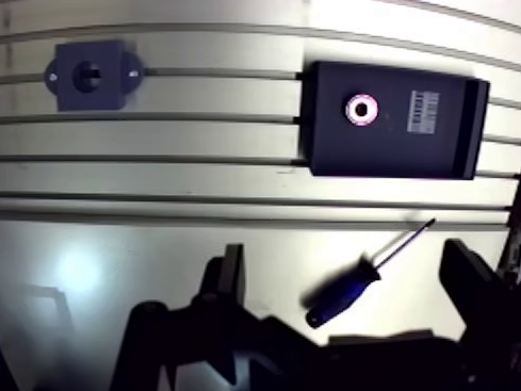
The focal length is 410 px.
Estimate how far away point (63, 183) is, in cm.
45.7
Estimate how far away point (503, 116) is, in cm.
46.5
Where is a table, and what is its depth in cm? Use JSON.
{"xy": [143, 250], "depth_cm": 49.1}
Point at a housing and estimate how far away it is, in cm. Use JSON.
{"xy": [90, 76], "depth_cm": 39.9}
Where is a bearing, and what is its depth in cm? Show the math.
Pixel: (361, 110)
Edges: (361, 95), (361, 125)
Apparent span = 125 − 95 = 30 px
Actual span ≈ 3.3 cm
Depth = focal length × actual span ÷ apparent span = 410 × 3.3 ÷ 30 = 45.1 cm
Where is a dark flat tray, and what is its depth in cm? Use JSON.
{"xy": [400, 149], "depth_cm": 46.7}
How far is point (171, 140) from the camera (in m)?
0.448
